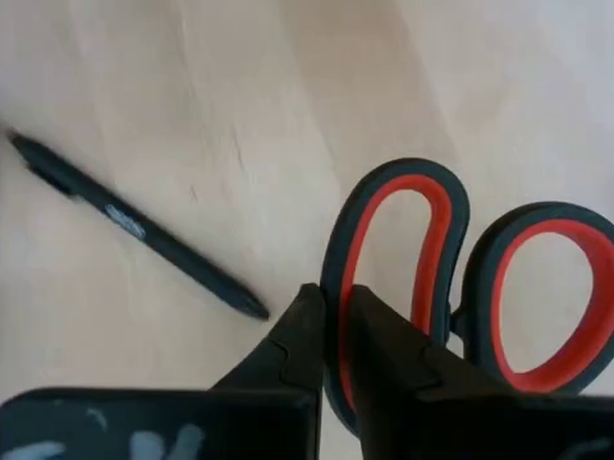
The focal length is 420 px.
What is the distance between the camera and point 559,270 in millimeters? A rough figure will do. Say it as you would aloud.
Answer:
one hundred fifty-six millimetres
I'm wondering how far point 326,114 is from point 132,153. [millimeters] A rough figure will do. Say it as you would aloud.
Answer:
eighty-four millimetres
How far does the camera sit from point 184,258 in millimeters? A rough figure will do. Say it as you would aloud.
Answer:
one hundred sixty millimetres
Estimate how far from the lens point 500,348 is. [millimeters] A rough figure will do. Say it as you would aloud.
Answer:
one hundred millimetres
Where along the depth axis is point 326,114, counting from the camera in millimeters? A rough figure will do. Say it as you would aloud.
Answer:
one hundred sixty-eight millimetres
